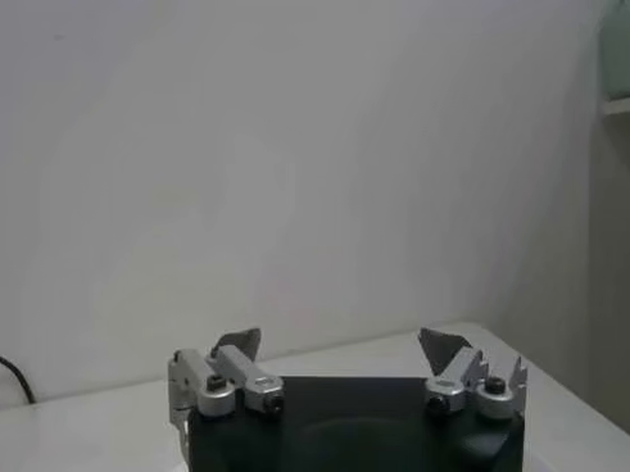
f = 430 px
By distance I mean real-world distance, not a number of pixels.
Euclidean the spot at pixel [140, 89]–the spot at pixel [317, 90] = 8.7 in.
distance camera to the spot at pixel [140, 89] = 20.8 in.
the spot at pixel [408, 22] range from camera = 21.5 in.
viewer distance to the spot at pixel [427, 225] = 23.3 in.
the spot at pixel [317, 90] depth estimate = 21.6 in.
the spot at pixel [515, 87] depth value = 22.6 in.
